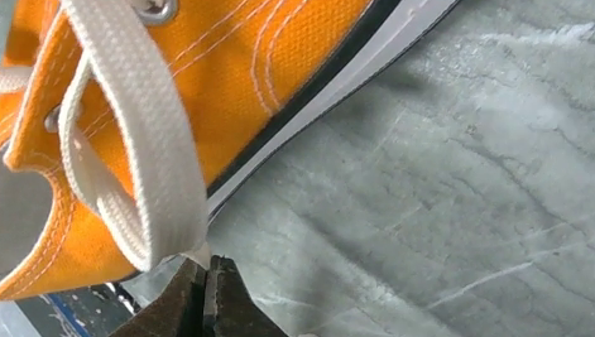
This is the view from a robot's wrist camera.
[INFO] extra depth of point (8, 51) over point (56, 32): 39mm.
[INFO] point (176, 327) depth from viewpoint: 92mm.
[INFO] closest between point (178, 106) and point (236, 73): Point (178, 106).
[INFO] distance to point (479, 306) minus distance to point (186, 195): 57mm.
